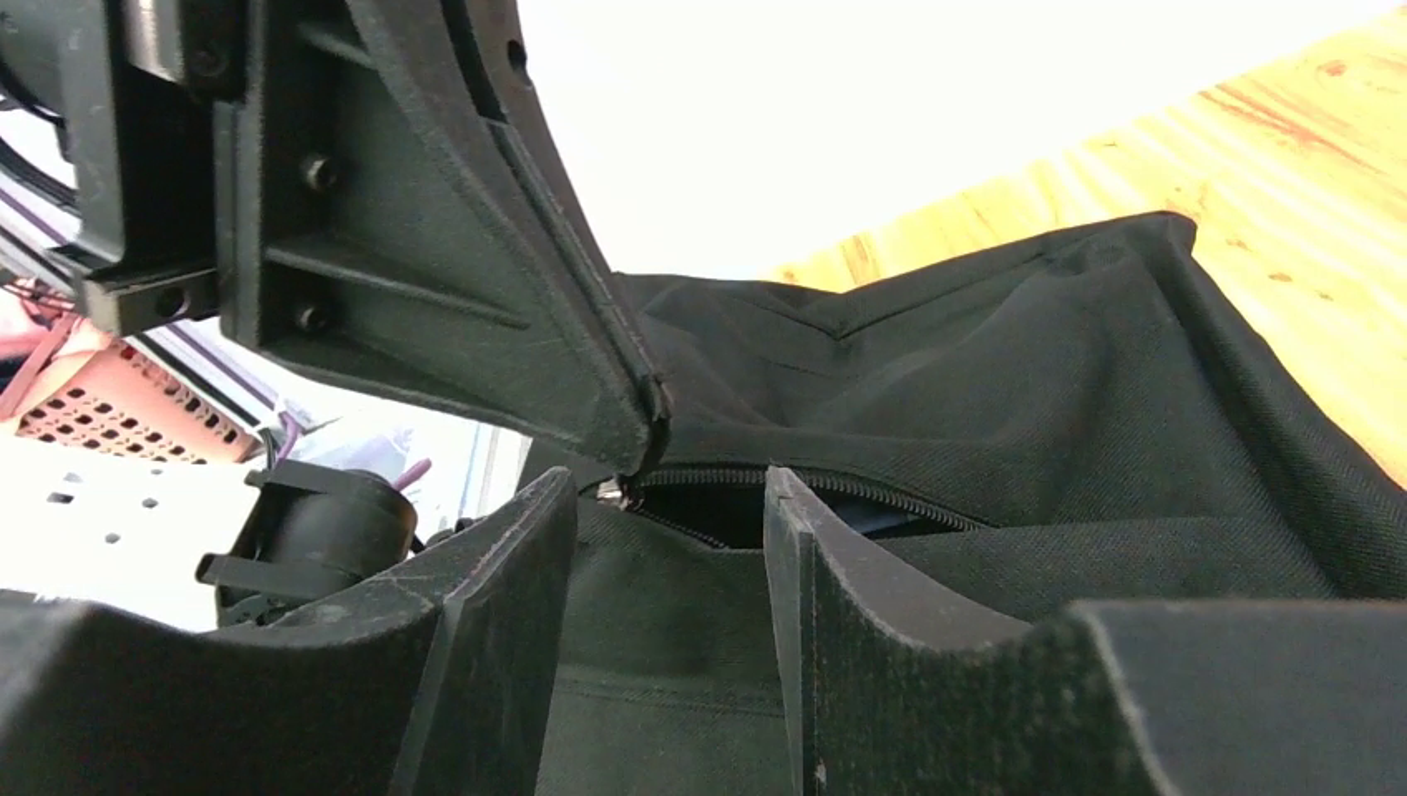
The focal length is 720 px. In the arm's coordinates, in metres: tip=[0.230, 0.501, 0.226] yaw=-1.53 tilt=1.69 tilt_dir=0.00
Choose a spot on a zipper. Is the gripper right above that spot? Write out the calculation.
Zipper: at (618, 493)
Spot straight below the gripper: (668, 487)
Offset right in the image ≈ -0.023 m
Offset up in the image ≈ 0.020 m
Image right, in the arm's axes = (cos(yaw), sin(yaw)) = (cos(-1.53), sin(-1.53)) = (0.041, -0.999)
Image up, in the arm's axes = (-sin(yaw), cos(yaw)) = (0.999, 0.041)
Move = offset right * image right + offset up * image up = -0.023 * (0.041, -0.999) + 0.020 * (0.999, 0.041) = (0.019, 0.024) m
Goal = tip + move = (0.230, 0.501) + (0.019, 0.024) = (0.249, 0.525) m
Length of the move = sqrt(0.019^2 + 0.024^2) = 0.031 m
Lined up (within 0.02 m)? 0.031 >= 0.02, so no
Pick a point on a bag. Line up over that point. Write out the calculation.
Bag: at (1032, 407)
Spot straight below the gripper: (668, 487)
Offset right in the image ≈ 0.090 m
Offset up in the image ≈ 0.072 m
Image right, in the arm's axes = (cos(yaw), sin(yaw)) = (cos(-1.53), sin(-1.53)) = (0.041, -0.999)
Image up, in the arm's axes = (-sin(yaw), cos(yaw)) = (0.999, 0.041)
Move = offset right * image right + offset up * image up = 0.090 * (0.041, -0.999) + 0.072 * (0.999, 0.041) = (0.076, -0.087) m
Goal = tip + move = (0.230, 0.501) + (0.076, -0.087) = (0.306, 0.414) m
Length of the move = sqrt(0.076^2 + (-0.087)^2) = 0.116 m
Already lined up (within 0.02 m)? 0.116 >= 0.02, so no
